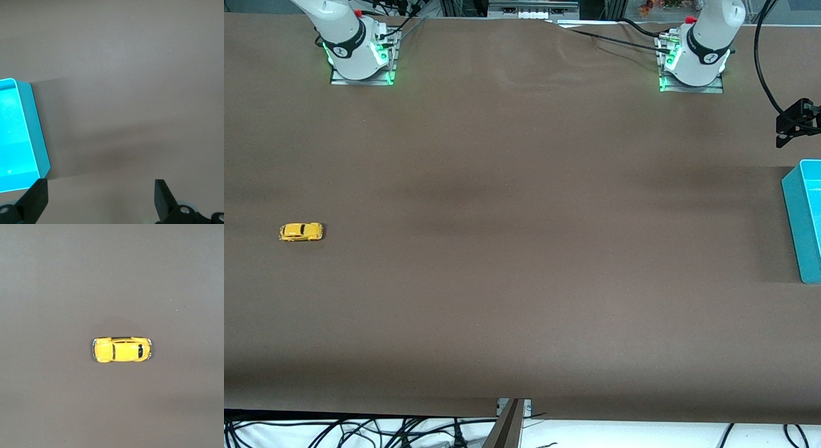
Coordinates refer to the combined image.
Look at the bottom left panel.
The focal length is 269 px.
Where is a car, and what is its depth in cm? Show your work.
Position in the image: (123, 348)
Edge pixels: (92, 350), (151, 349)
Apparent span = √((151 − 92)² + (350 − 349)²) = 59 px
Physical span ≈ 11.1 cm
Distance from the camera = focal length × physical span ÷ apparent span = 269 × 11.1 ÷ 59 = 50.6 cm
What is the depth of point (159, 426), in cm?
57.5
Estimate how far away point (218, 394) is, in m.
0.554
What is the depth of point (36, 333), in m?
0.522
